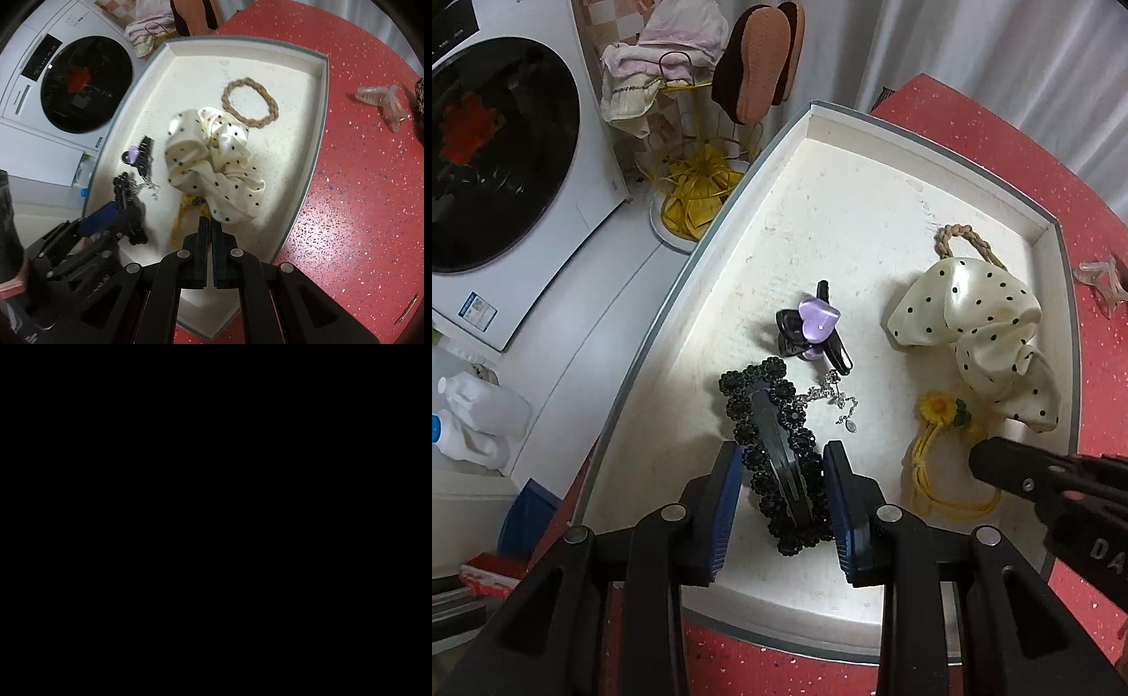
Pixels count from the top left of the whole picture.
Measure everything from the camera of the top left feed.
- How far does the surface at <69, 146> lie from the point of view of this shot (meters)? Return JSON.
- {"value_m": 0.596}
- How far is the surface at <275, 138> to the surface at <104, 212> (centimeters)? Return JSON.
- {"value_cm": 18.5}
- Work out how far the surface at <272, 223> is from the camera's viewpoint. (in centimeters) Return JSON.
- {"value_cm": 12.2}
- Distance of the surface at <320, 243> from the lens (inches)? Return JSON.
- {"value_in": 4.2}
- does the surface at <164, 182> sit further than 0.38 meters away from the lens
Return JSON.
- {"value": false}
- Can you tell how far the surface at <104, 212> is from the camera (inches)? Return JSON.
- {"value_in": 5.8}
